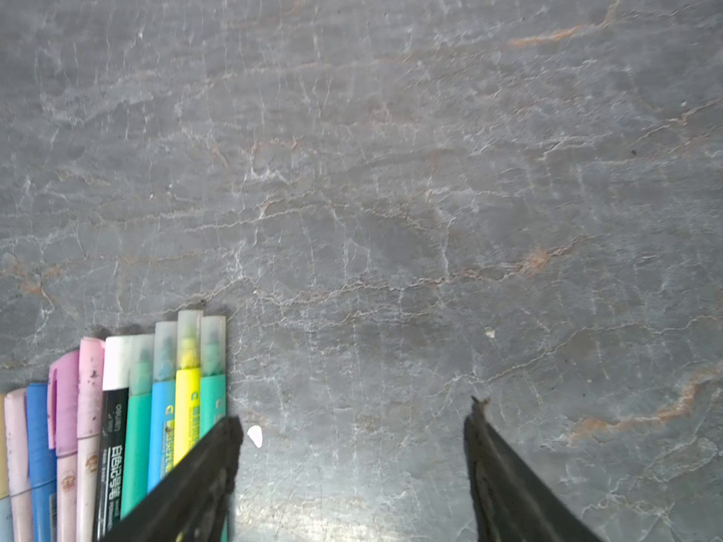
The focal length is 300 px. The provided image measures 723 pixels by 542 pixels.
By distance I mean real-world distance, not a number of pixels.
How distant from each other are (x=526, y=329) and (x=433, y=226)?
8.7 centimetres

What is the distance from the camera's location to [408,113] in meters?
0.237

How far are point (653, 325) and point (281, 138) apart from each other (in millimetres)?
283

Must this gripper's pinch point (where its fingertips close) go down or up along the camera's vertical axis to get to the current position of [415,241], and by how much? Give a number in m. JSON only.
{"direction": "up", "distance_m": 0.067}

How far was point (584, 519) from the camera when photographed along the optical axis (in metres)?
0.188

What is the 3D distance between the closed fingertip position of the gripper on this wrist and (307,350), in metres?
0.113

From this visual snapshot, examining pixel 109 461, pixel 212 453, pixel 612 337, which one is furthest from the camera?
pixel 612 337

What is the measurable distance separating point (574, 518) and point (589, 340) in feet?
0.563

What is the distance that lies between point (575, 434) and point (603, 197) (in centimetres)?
15.0

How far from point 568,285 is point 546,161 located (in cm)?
8.6

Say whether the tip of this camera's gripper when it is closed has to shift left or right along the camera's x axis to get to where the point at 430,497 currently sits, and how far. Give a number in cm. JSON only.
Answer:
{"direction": "right", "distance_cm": 4.6}

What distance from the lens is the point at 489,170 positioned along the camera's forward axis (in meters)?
0.228

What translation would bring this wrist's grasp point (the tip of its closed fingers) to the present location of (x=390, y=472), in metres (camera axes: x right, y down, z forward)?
(0.023, 0.066, 0.095)

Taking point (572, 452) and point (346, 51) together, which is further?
point (346, 51)

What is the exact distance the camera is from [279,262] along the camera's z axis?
217 mm

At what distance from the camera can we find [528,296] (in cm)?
21.1

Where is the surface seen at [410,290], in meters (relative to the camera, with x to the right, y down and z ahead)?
(0.033, 0.012, 0.212)

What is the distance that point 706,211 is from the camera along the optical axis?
22.1 centimetres

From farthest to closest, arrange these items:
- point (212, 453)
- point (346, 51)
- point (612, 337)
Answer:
point (346, 51)
point (612, 337)
point (212, 453)

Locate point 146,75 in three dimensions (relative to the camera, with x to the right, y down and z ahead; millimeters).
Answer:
(-182, -156, 246)

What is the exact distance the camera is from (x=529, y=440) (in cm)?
19.5

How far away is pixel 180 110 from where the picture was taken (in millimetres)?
240

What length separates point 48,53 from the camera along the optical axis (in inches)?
9.90

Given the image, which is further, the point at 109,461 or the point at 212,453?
the point at 109,461

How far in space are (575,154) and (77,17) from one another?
0.436m

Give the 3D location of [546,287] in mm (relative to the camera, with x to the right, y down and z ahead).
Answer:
(123, 10, 212)

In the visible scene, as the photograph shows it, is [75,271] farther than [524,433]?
Yes
